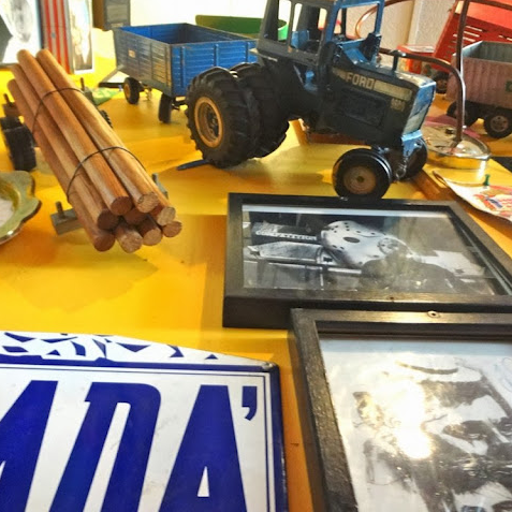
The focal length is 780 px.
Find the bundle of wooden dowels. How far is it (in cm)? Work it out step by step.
Pixel: (89, 159)
Edges: (18, 54), (151, 245)
Size in the image = √((151 - 18)² + (245 - 54)²) = 233 px
Actual size ≈ 18.7 cm
Distance from the camera = focal length · actual size / size in the image = 780 · 18.7 / 233 = 62.6 cm
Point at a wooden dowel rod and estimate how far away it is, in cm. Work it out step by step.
Pixel: (71, 132)
Edges: (17, 53), (125, 211)
Size in the image = √((125 - 17)² + (211 - 53)²) = 191 px
Actual size ≈ 16.0 cm
Distance from the camera = focal length · actual size / size in the image = 780 · 16.0 / 191 = 65.3 cm
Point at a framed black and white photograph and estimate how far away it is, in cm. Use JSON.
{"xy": [362, 261], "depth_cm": 60.9}
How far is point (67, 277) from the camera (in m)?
0.606
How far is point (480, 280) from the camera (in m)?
0.592
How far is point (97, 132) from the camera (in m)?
0.651
